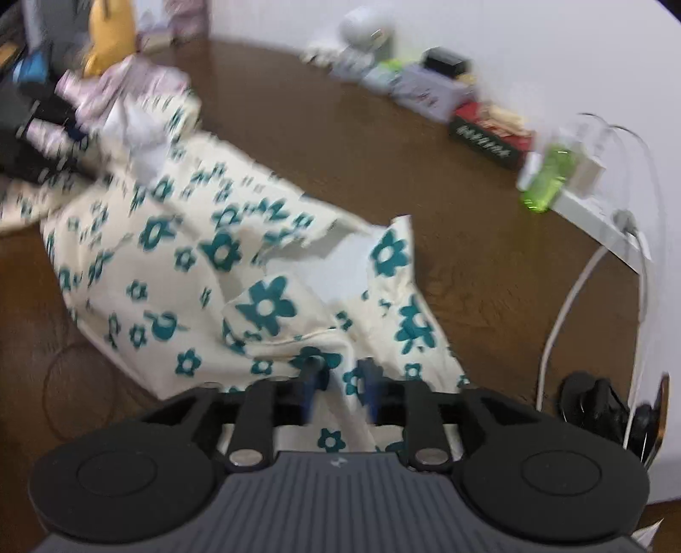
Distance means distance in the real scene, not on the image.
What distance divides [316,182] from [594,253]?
0.33 m

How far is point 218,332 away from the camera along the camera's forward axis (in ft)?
0.57

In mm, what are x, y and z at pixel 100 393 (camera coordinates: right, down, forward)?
(-170, 78, 171)

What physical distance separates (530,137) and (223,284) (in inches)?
16.51

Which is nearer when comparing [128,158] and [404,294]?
[404,294]

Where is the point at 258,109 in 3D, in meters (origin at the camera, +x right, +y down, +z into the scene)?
(-0.111, -0.238, 0.382)

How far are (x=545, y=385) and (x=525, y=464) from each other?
20.4 centimetres

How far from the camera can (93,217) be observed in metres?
0.23

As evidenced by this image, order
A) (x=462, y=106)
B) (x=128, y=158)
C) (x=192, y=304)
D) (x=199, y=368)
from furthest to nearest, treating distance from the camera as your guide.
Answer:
(x=462, y=106) → (x=128, y=158) → (x=192, y=304) → (x=199, y=368)

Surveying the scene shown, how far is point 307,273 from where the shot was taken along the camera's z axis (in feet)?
0.74

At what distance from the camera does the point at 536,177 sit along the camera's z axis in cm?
29.7

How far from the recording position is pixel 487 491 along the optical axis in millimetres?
43

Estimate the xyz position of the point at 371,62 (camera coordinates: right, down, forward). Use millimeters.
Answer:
(53, -367, 437)

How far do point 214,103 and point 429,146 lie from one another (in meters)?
0.32

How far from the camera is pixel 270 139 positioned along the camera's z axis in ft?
1.11

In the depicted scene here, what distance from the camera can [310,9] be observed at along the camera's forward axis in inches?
18.46

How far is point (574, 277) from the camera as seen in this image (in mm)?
263

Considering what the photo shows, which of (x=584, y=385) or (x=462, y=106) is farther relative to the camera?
(x=462, y=106)

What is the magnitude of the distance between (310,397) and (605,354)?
11.50 inches

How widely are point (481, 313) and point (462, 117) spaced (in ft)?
0.88

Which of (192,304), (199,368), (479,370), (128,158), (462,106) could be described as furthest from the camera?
(462,106)

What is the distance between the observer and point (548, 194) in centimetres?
29.1

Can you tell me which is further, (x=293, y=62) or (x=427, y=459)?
(x=293, y=62)
